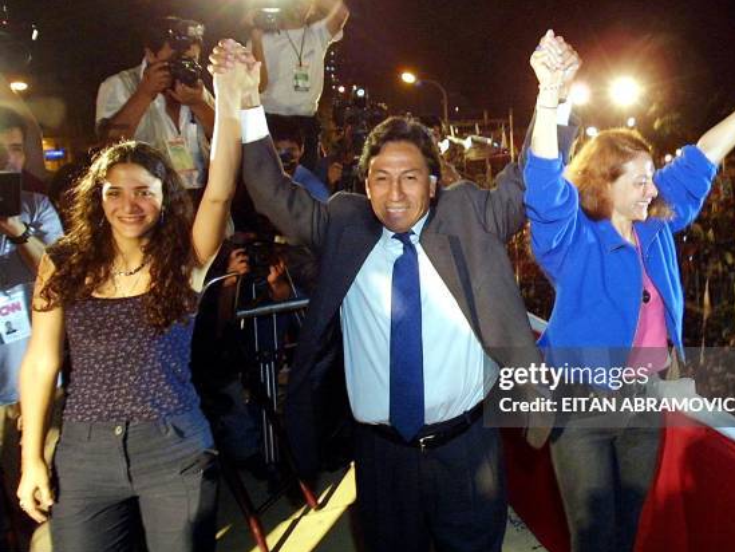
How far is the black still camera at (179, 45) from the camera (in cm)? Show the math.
Edges: (184, 19), (182, 83)
True size ≈ 33.7 cm
Size in pixels = √((184 - 182)² + (83 - 19)²) = 64 px
Focal length ≈ 610 px
Distance = focal length × true size / size in pixels = 610 × 33.7 / 64 = 321.2 cm
